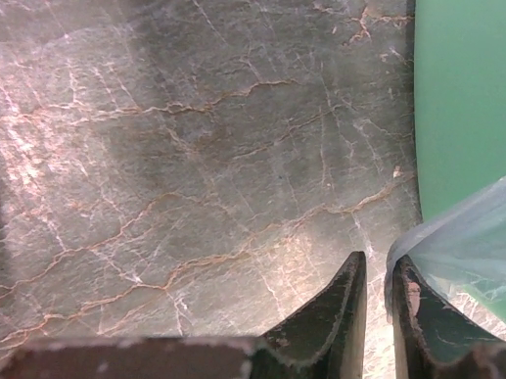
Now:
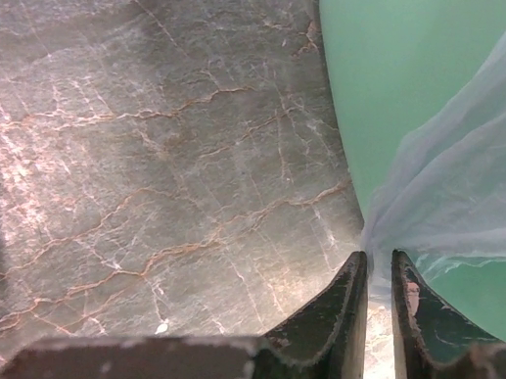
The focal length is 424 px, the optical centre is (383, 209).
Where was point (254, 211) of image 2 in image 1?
[290, 219]
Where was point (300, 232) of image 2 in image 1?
[338, 243]
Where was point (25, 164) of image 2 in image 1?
[36, 163]
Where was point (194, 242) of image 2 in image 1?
[222, 253]
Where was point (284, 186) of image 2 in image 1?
[323, 192]
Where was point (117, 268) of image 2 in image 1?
[137, 282]
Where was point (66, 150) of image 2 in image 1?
[83, 148]
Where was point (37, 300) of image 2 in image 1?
[47, 316]
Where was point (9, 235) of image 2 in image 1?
[16, 245]
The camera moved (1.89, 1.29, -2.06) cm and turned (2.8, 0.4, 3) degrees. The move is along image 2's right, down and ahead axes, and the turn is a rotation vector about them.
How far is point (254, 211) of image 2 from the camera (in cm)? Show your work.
Same point in image 1: (290, 219)
Lens distortion: small
Corrected for the turn = (290, 219) rotated by (-2.8, -0.4, -3) degrees = (288, 245)
Disparity in x = 288 − 254 = 34 px
Pixels from centre = 288 − 383 = -95 px
Depth = (focal length × move right − pixels from centre × move ahead) / disparity = (424 × 1.89 − (-95) × (-2.06)) / 34 = (801.36 − 195.7) / 34 = 605.66 / 34 = 17.8 cm
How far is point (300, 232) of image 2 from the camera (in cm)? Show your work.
Same point in image 1: (338, 243)
Lens distortion: small
Corrected for the turn = (338, 243) rotated by (-2.8, -0.4, -3) degrees = (337, 266)
Disparity in x = 337 − 300 = 37 px
Pixels from centre = 337 − 383 = -46 px
Depth = (focal length × move right − pixels from centre × move ahead) / disparity = (424 × 1.89 − (-46) × (-2.06)) / 37 = (801.36 − 94.76) / 37 = 706.6 / 37 = 19.1 cm
